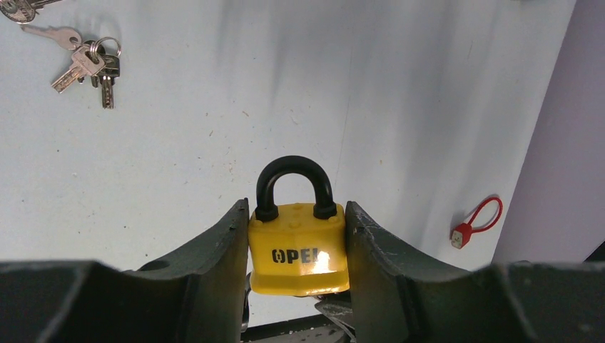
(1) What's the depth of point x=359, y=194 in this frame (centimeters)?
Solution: roughly 39 cm
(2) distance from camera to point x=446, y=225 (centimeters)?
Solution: roughly 50 cm
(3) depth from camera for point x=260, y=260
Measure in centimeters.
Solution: roughly 14 cm
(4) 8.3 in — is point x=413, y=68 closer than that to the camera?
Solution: no
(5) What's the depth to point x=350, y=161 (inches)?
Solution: roughly 15 in
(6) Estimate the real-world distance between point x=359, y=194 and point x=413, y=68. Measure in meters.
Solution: roughly 0.17 m
